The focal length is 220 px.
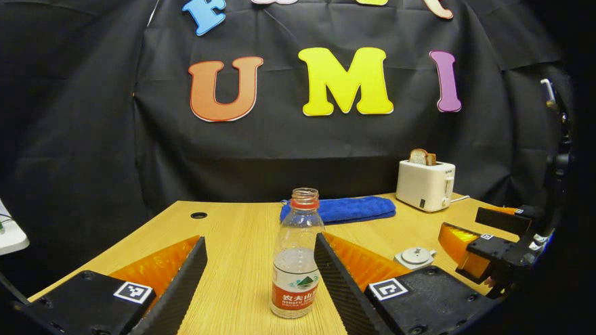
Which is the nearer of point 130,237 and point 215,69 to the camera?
point 130,237

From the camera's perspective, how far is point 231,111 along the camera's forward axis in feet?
2.294

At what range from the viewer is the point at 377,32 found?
0.662 metres

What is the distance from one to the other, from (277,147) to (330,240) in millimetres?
588

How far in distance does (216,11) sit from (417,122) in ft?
3.214

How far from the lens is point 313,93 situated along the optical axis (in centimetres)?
68.6

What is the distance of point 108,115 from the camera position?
0.532 meters

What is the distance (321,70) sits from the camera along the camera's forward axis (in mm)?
674

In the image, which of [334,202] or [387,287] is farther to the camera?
[334,202]

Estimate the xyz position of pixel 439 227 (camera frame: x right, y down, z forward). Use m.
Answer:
(0.381, 0.183, 0.465)

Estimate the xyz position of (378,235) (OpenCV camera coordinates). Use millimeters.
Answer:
(193, 181, 466)

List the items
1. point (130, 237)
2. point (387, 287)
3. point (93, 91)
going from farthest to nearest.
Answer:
point (93, 91), point (130, 237), point (387, 287)

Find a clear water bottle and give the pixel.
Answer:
[297,263]

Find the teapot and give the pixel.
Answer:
(414,256)

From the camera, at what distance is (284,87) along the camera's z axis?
0.687 m

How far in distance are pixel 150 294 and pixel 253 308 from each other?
24.8 centimetres

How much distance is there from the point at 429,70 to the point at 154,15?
127.3cm

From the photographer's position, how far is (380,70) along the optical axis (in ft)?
2.241

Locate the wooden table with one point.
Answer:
[230, 321]

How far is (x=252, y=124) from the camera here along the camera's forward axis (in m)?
0.701
